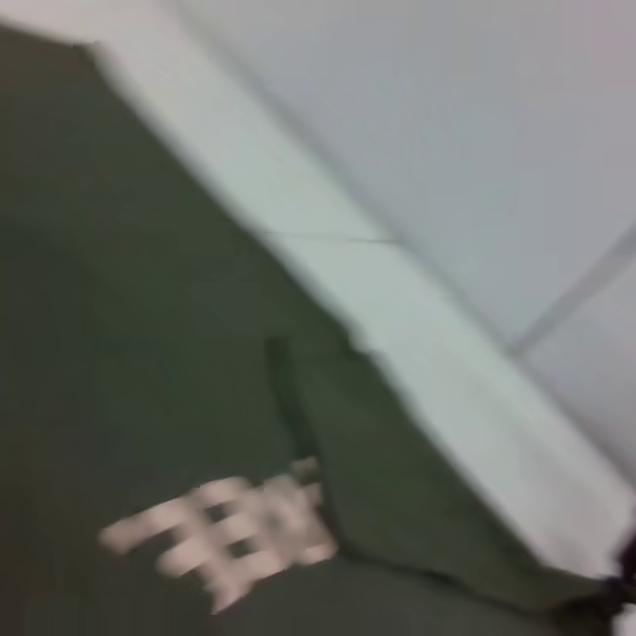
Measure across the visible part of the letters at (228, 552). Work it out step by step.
Physical span ≈ 5.8 cm
Endpoints: (200, 485), (246, 592)
Span in pixels = √((246 - 200)² + (592 - 485)²) = 116 px
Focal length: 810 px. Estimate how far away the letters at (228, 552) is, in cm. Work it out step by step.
Distance = focal length × physical span / span in pixels = 810 × 5.8 / 116 = 40.5 cm
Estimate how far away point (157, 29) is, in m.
1.004
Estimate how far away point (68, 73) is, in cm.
71.5
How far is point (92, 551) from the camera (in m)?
0.334
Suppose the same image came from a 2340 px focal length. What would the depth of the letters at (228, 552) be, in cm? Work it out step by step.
Distance = focal length × physical span / span in pixels = 2340 × 5.8 / 116 = 117.0 cm
